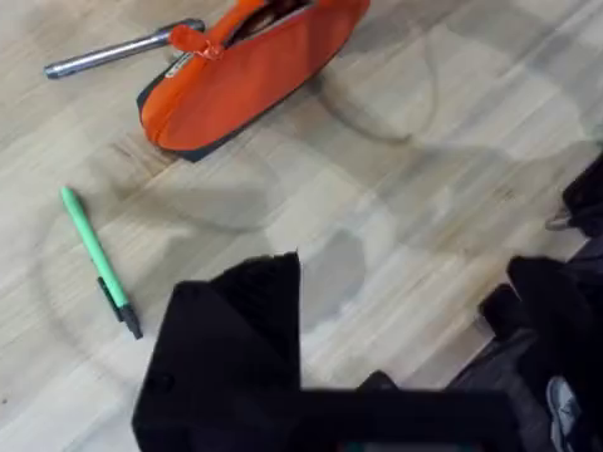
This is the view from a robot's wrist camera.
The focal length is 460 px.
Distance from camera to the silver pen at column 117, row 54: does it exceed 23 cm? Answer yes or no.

Yes

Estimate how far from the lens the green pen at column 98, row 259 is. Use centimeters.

~39.5 cm

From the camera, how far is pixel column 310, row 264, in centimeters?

~45.6 cm

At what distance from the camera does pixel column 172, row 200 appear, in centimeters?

~42.0 cm

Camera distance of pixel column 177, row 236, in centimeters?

~42.1 cm

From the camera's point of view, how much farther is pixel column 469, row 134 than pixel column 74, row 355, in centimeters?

~11.3 cm

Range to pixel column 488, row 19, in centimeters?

~51.6 cm

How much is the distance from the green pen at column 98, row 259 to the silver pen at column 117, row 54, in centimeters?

~18.0 cm

